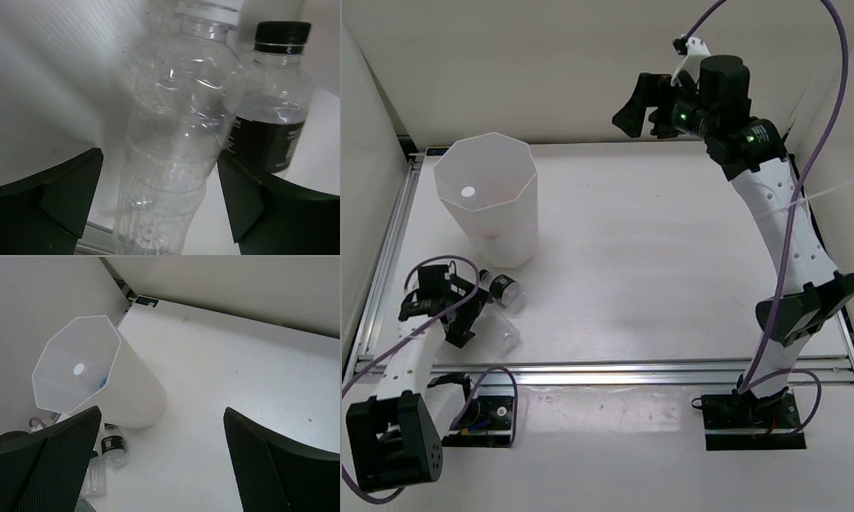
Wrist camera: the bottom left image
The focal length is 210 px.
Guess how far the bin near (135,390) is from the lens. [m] 0.444
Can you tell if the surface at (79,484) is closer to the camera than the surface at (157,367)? yes
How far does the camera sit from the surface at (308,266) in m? 0.384
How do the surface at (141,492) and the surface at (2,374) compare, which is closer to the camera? surface at (141,492)
